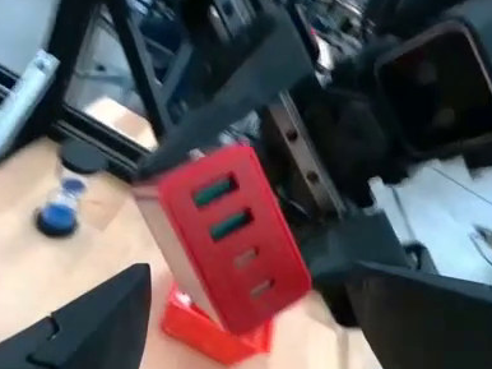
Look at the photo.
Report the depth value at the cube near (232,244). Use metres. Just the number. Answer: 0.102
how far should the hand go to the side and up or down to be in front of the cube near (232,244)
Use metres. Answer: 0.007 left, then 0.012 up
